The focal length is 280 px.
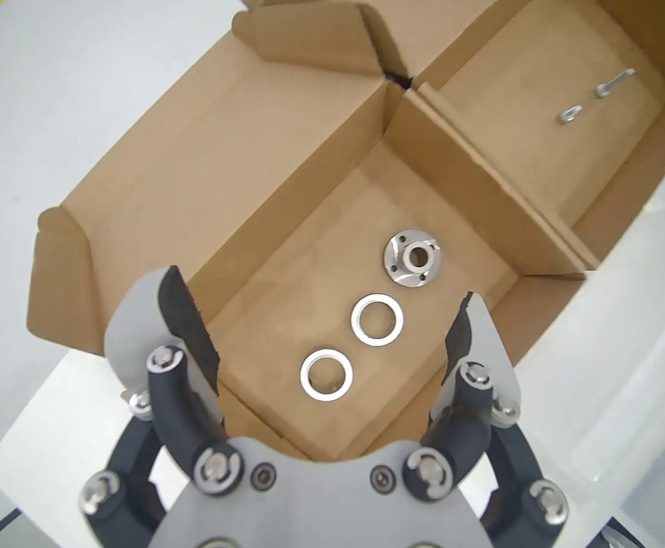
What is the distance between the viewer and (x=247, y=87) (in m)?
0.31

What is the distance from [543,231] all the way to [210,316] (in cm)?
29.5

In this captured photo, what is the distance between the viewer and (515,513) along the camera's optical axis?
0.06 m

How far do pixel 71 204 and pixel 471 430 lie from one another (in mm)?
458

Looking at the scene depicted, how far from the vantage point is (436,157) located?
0.25m

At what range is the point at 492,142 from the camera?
291mm

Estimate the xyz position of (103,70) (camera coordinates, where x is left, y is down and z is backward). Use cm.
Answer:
(46.2, -41.3, -52.4)

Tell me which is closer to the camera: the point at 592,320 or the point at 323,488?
the point at 323,488

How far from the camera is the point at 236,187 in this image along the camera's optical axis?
231 mm

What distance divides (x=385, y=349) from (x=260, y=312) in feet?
0.42

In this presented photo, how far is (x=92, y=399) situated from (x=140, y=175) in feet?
0.81

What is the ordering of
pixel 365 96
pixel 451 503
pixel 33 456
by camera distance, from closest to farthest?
pixel 451 503 < pixel 365 96 < pixel 33 456

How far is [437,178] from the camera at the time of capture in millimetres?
270

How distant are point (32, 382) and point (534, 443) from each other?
0.87 metres

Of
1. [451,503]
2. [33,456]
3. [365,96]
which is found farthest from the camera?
[33,456]

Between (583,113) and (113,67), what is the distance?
79.0cm

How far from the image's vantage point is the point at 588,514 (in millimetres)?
293

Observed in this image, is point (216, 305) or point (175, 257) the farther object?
point (216, 305)

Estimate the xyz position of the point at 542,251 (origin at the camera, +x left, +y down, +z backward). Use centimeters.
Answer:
(-18.0, -1.9, -24.2)

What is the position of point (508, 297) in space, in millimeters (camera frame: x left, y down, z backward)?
(-176, 23, -283)

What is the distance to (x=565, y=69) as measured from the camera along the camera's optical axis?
30.0 centimetres

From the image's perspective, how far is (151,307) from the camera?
3.41 inches

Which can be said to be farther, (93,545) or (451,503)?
(93,545)
